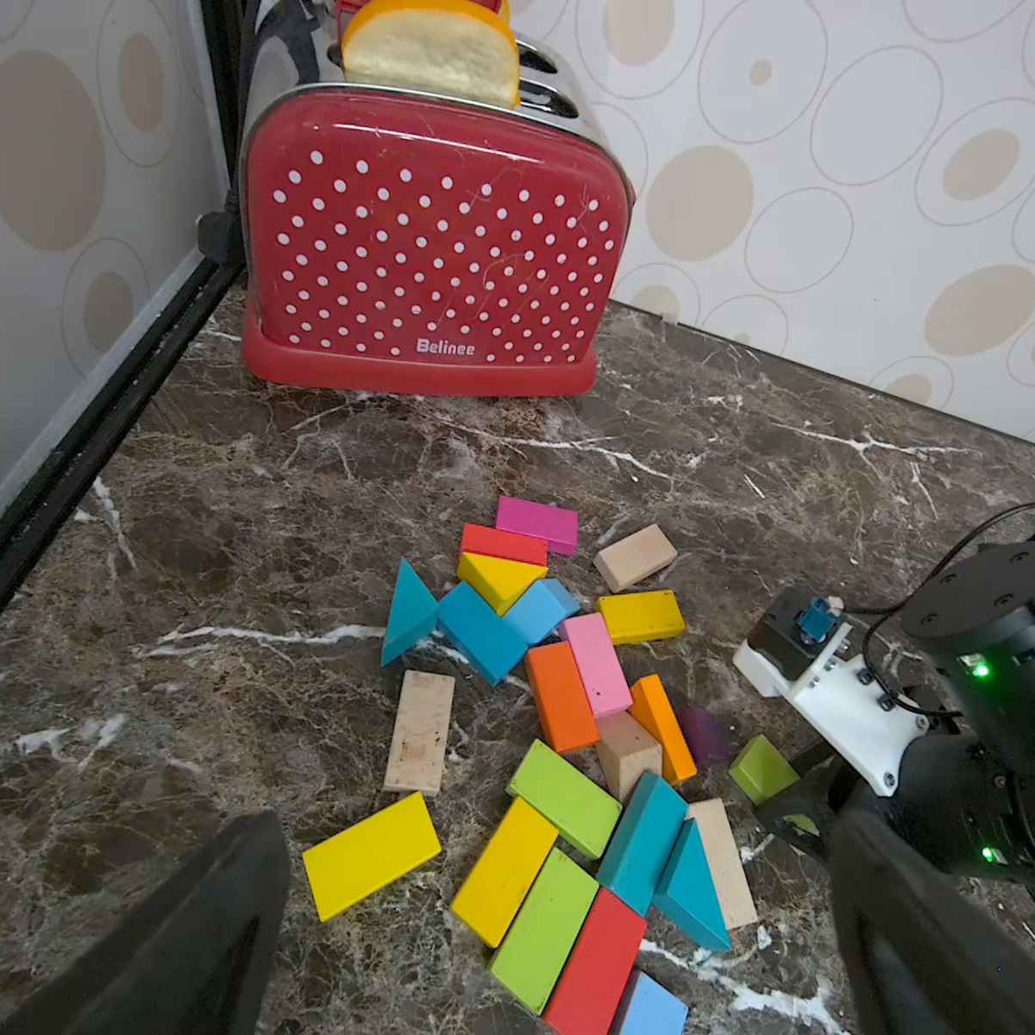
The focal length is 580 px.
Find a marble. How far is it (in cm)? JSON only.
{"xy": [175, 692], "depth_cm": 31.1}
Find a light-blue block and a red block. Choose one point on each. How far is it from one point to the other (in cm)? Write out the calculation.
Light-blue block: at (687, 896), depth ≈ 30.0 cm
Red block: at (589, 989), depth ≈ 27.9 cm
Gap across the image ≈ 6.0 cm
Depth gap = 30.0 - 27.9 = 2.1 cm
Straight-line distance = sqrt(gap across the image^2 + depth gap^2) = sqrt(6.0^2 + 2.1^2) = 6.4 cm
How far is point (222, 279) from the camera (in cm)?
52.3
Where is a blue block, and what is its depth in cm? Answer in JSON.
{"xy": [647, 831], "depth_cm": 31.8}
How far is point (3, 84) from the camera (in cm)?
32.5
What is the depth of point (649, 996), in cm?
28.5
